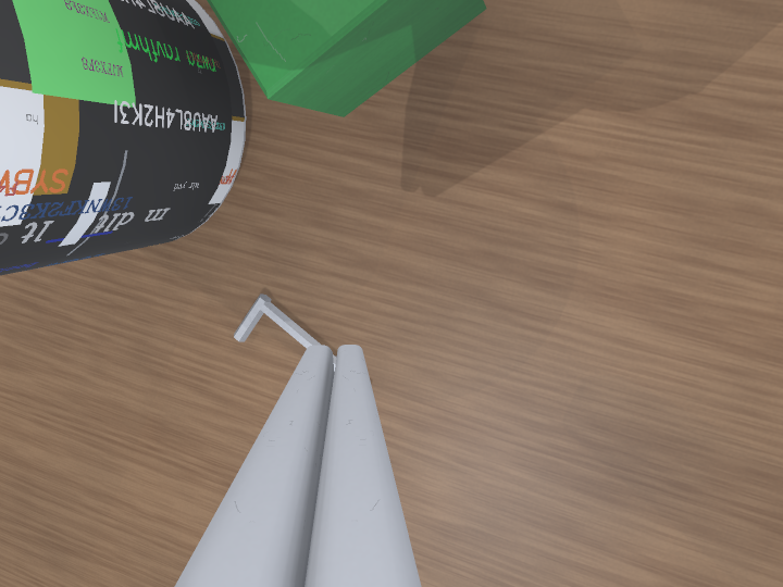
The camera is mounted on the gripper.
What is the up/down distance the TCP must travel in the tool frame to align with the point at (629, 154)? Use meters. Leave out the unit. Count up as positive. +0.026
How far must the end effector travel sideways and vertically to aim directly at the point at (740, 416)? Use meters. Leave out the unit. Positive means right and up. (+0.094, -0.030)
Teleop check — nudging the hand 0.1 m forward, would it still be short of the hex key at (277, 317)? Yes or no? no
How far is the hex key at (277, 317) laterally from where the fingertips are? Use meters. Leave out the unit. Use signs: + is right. -0.023
